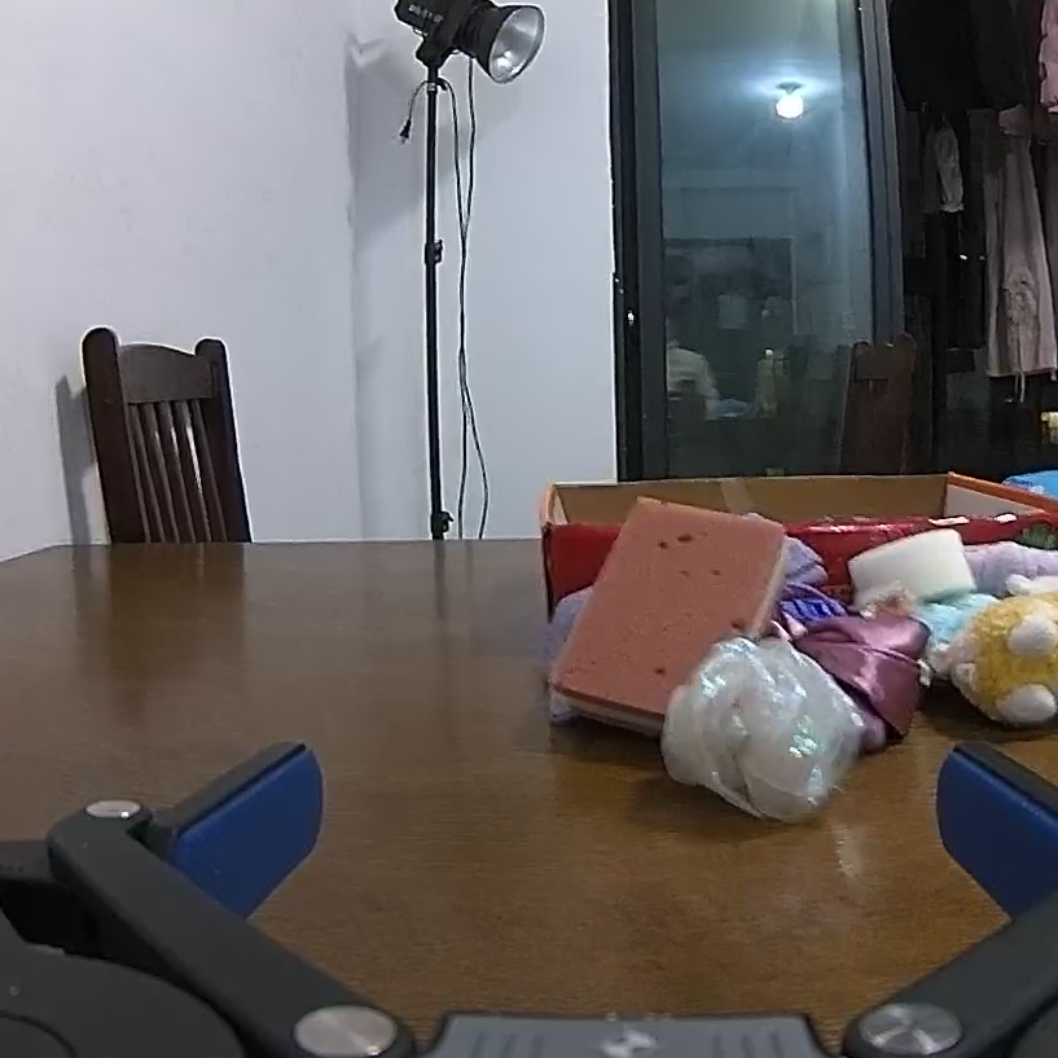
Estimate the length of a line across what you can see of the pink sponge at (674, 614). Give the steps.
Actual size ≈ 10.1 cm
Edges: (621, 725), (724, 512)
Size in pixels = sqrt((724 - 621)^2 + (725 - 512)^2) = 237 px
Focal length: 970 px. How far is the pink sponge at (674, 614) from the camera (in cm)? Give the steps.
Depth = focal length * actual size / size in pixels = 970 * 10.1 / 237 = 41.3 cm
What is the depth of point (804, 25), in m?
2.120
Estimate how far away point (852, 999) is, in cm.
21.1
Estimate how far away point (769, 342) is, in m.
2.267
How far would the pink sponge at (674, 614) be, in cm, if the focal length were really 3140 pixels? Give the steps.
Depth = focal length * actual size / size in pixels = 3140 * 10.1 / 237 = 133.8 cm
